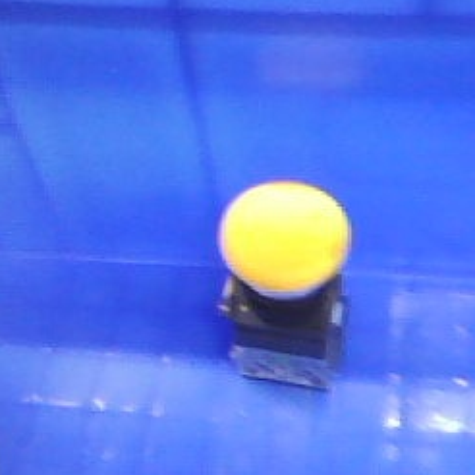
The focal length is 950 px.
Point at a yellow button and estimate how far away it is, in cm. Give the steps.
Position in the image: (282, 228)
Opposite edges: (219, 239), (348, 239)
Size in pixels = 348 - 219 = 129 px
True size ≈ 3.9 cm
Distance from the camera = focal length · true size / size in pixels = 950 · 3.9 / 129 = 28.7 cm
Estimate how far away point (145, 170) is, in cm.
32.8
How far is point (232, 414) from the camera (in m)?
0.337
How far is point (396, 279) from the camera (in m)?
0.359
